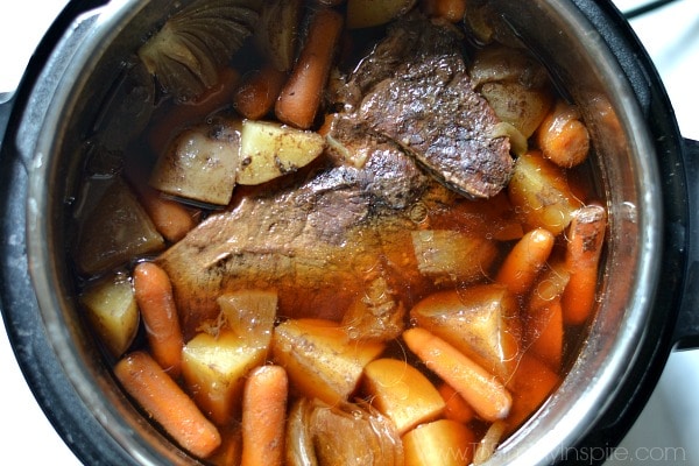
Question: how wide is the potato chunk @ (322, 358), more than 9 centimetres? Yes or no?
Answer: No.

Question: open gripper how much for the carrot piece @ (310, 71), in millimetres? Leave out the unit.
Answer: 14

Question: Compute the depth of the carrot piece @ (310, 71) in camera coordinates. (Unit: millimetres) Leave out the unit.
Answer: 431

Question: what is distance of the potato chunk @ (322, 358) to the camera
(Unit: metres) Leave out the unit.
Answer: 0.426

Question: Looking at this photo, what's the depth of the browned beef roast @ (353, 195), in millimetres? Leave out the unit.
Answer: 424

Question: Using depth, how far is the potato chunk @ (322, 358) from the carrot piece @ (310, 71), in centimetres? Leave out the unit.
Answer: 11.7

